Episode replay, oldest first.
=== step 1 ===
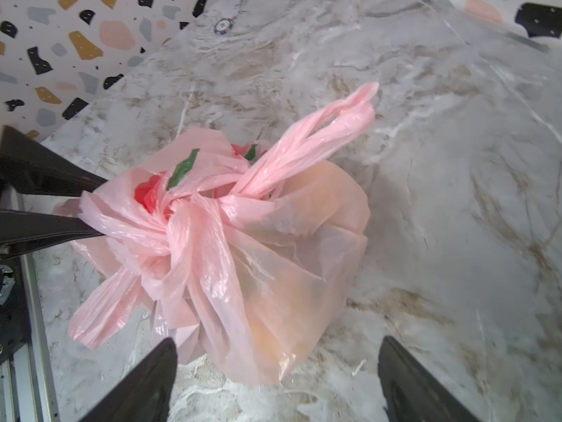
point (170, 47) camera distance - 485 millimeters
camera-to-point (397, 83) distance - 329 millimeters
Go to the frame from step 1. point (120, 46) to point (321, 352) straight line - 653 millimeters
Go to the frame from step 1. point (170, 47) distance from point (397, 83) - 436 millimeters
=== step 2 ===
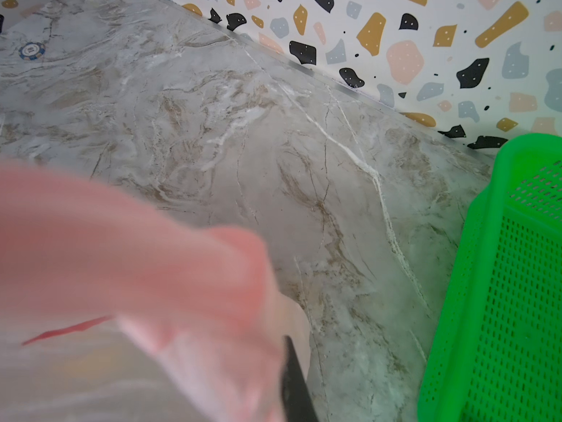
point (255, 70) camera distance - 432 millimeters
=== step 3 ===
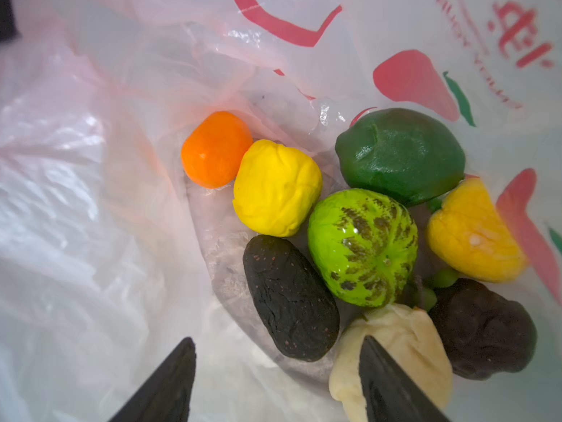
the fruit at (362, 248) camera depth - 140 millimeters
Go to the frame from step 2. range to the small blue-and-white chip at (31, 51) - 419 millimeters
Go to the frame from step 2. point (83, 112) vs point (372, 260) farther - point (83, 112)
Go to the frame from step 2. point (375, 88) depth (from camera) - 430 millimeters
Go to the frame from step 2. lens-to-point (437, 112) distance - 406 millimeters
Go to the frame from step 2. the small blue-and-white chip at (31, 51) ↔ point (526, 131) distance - 814 millimeters
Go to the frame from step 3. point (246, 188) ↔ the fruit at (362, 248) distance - 88 millimeters
